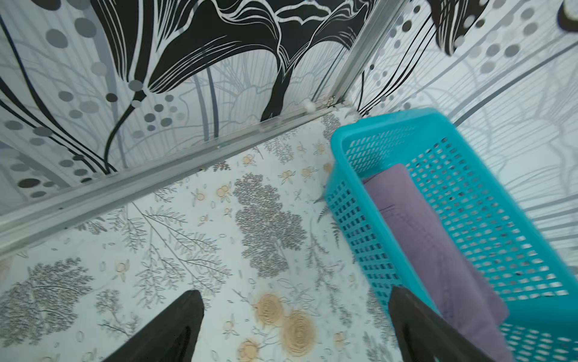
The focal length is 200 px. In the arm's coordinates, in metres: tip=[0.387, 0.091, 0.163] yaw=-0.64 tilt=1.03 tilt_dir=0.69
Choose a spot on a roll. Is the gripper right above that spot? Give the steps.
Roll: pixel (438, 250)
Where the gripper would land: (236, 300)
Gap right in the image ~ 0.198 m
Gap up in the image ~ 0.044 m
Image right, in the arm's axes = (cos(yaw), sin(yaw)) = (cos(-0.64), sin(-0.64)) = (0.802, -0.597)
Image up, in the arm's axes = (-sin(yaw), cos(yaw)) = (0.597, 0.802)
Move = gap right * image right + gap up * image up = 0.198 * (0.802, -0.597) + 0.044 * (0.597, 0.802) = (0.185, -0.083) m
Target = tip + move = (0.387, 0.091) + (0.185, -0.083) = (0.572, 0.008) m
Length of the move = sqrt(0.185**2 + (-0.083)**2) = 0.203 m
Lined up (within 0.02 m)? 0.203 >= 0.02, so no
